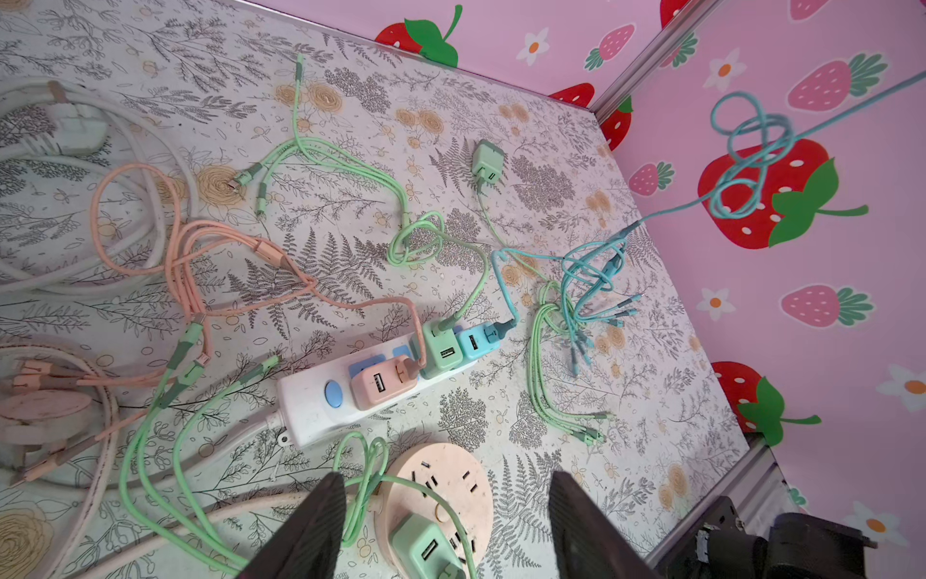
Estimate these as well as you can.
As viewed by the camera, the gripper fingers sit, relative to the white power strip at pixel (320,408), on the right.
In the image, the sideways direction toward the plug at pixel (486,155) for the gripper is right.
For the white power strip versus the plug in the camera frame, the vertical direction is down.
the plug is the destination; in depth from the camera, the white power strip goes farther
